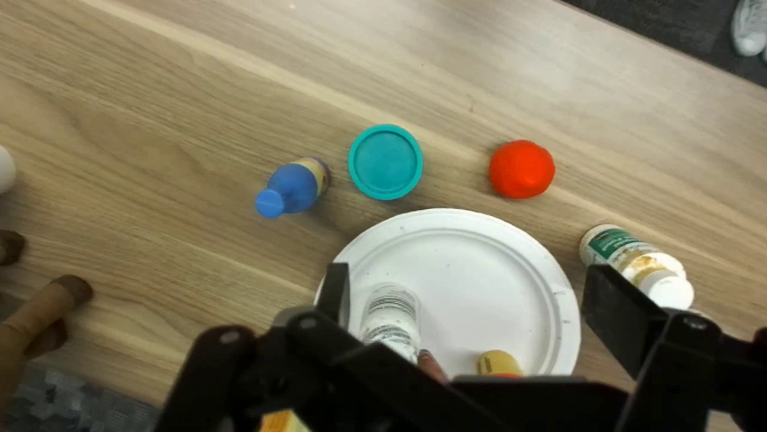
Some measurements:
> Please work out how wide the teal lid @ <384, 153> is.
About 5.0 cm across.
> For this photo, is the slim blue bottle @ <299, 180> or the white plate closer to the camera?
The slim blue bottle is closer.
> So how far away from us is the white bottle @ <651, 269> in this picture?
About 27.6 cm.
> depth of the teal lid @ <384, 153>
The camera is 29.7 cm from the teal lid @ <384, 153>.
